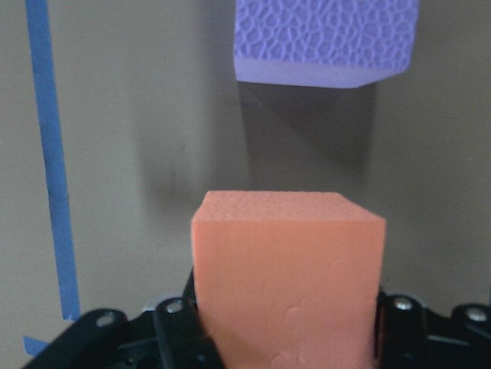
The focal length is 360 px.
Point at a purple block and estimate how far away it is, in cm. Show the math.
Pixel: (326, 39)
Edge pixels: (234, 44), (413, 44)
Size in the image = 413 - 234 = 179 px
True size ~ 5.9 cm
Depth = focal length * true size / size in the image = 360 * 5.9 / 179 = 11.9 cm
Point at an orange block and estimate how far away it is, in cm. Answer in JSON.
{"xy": [288, 277], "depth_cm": 10.6}
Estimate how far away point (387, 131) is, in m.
0.188
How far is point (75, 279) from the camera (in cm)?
19.5
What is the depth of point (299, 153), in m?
0.188
